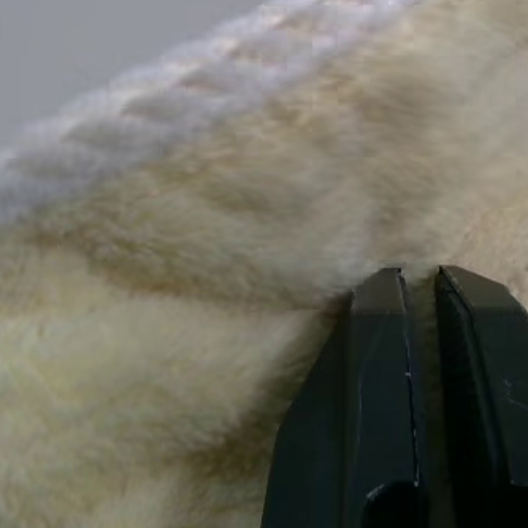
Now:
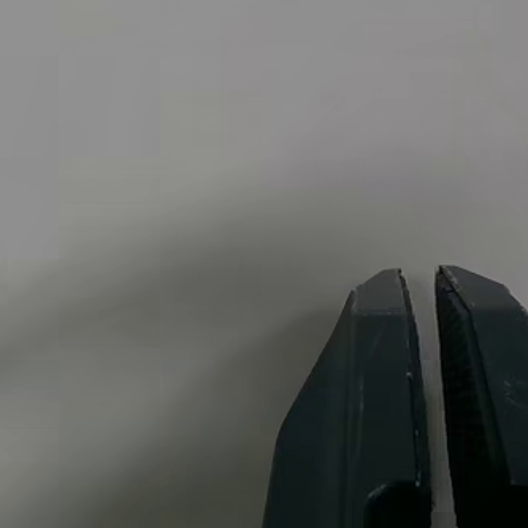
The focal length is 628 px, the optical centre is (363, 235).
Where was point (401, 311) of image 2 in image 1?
on the gripper
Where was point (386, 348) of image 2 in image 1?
on the gripper
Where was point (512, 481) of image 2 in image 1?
on the gripper
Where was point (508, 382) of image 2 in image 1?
on the gripper
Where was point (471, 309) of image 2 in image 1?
on the gripper
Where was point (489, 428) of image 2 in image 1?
on the gripper
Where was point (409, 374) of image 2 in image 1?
on the gripper
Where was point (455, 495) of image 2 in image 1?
on the gripper
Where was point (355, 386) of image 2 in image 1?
on the gripper
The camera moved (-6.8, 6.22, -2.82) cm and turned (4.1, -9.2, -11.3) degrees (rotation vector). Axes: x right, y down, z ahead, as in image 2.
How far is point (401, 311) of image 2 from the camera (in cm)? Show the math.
Same point in image 1: it moves with the camera, so can't triangulate
Depth ≈ 7.8 cm
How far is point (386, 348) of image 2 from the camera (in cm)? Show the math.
Same point in image 1: it moves with the camera, so can't triangulate
Depth ≈ 7.2 cm
